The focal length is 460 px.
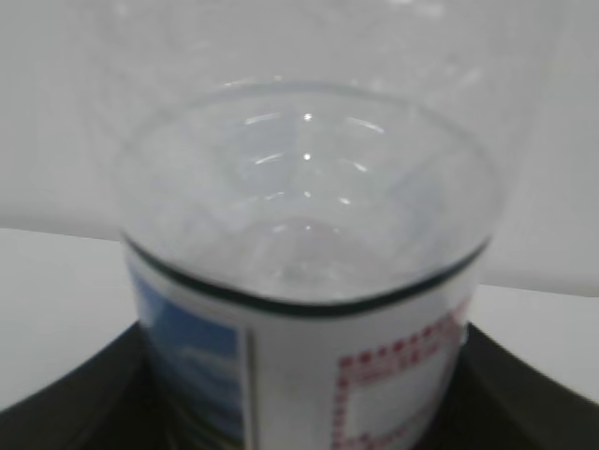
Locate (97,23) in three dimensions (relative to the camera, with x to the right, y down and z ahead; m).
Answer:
(-0.120, -0.109, 0.274)

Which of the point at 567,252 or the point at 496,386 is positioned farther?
the point at 567,252

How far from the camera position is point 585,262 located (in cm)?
31.9

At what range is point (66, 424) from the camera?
0.210 feet

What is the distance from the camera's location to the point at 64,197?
1.137 ft

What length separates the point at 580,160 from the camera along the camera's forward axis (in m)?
0.282

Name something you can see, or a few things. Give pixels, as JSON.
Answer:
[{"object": "bottle", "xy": [309, 282]}]

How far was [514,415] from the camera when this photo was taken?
6.6 cm

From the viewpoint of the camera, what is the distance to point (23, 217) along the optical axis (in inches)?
14.19

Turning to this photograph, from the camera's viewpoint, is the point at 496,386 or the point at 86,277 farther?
the point at 86,277

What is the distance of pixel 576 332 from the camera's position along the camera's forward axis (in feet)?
0.916

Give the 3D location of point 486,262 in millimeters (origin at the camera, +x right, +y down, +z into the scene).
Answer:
(131, 39, 328)

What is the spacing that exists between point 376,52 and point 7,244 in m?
0.289

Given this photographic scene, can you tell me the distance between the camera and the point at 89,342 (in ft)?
0.860

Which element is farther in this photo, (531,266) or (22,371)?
(531,266)

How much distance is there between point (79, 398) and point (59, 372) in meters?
0.208

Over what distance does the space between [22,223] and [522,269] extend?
0.379 metres

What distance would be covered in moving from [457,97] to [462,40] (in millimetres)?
32
